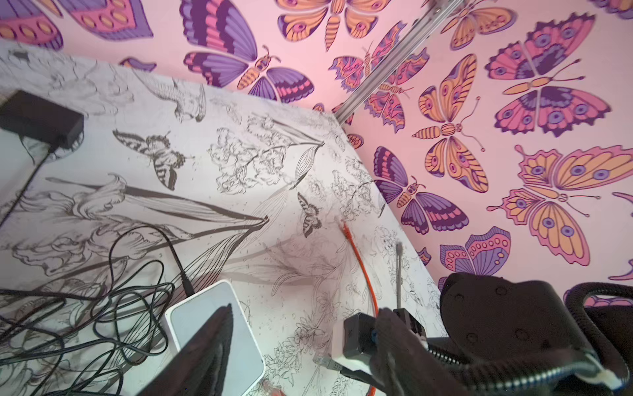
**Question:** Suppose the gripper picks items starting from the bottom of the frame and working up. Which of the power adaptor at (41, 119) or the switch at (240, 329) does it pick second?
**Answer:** the power adaptor

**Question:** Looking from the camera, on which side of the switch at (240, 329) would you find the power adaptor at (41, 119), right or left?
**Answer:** left

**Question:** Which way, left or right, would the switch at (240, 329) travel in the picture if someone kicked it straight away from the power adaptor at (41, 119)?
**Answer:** right

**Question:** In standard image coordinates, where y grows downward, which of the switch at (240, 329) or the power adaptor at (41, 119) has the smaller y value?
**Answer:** the power adaptor

